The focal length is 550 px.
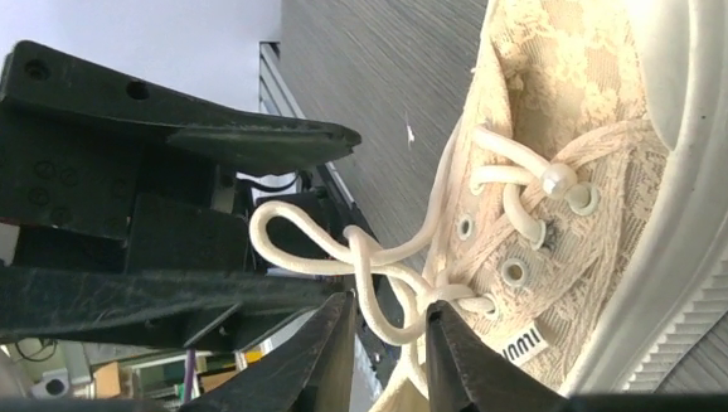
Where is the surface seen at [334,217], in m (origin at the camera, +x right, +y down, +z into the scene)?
(-0.024, 0.010, 0.461)

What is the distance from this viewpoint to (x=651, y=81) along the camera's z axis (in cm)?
11.5

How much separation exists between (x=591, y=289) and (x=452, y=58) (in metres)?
0.173

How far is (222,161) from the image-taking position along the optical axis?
21.6 centimetres

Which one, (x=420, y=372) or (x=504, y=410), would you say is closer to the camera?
(x=504, y=410)

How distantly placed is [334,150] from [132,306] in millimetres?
86

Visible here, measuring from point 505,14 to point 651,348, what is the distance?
0.108 m

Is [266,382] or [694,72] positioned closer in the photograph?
[266,382]

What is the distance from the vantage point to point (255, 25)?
2.203ft

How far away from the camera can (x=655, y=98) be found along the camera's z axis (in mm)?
116

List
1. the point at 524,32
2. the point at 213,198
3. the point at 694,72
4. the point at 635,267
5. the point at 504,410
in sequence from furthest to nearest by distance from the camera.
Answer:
the point at 213,198 → the point at 524,32 → the point at 635,267 → the point at 694,72 → the point at 504,410

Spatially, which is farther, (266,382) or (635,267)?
(635,267)

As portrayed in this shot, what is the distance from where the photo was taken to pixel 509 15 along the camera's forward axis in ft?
0.527

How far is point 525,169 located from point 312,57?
38.5 centimetres

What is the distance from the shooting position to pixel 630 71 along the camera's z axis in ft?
0.393

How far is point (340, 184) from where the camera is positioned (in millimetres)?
475

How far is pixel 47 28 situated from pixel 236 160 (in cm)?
49.9

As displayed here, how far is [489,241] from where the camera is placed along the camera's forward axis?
0.164m

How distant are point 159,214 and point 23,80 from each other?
60 millimetres

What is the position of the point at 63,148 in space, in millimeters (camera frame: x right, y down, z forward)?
(-101, -19, 192)

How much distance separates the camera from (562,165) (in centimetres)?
13.9

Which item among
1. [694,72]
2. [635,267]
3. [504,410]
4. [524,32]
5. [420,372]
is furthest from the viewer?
[420,372]

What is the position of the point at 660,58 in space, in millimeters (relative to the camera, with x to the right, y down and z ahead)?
(63, -31, 113)
